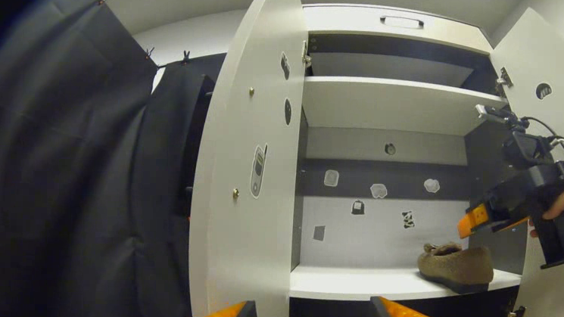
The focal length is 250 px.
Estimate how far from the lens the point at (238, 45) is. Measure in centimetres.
17.9 centimetres
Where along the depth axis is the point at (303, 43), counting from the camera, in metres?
0.465 metres
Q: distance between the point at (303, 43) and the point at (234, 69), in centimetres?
36.9 centimetres
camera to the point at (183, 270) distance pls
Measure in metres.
0.864 metres
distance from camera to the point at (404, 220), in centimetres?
58.7 centimetres
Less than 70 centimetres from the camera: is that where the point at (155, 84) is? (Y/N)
N
